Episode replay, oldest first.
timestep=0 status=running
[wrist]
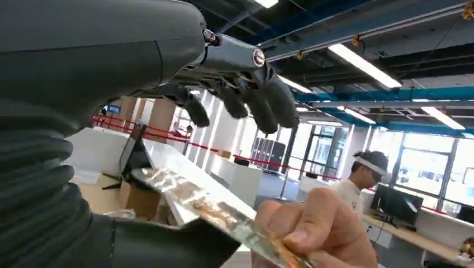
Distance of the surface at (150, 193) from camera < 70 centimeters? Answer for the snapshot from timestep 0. no
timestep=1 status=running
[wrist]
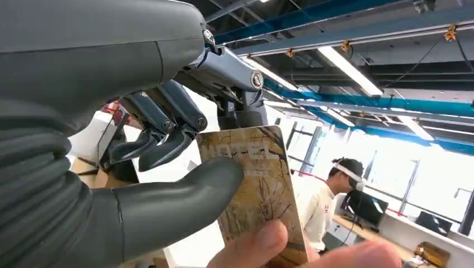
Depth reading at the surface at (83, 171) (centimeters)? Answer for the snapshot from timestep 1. approx. 110.7 centimeters
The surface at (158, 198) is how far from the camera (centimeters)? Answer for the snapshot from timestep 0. approx. 97.4 centimeters
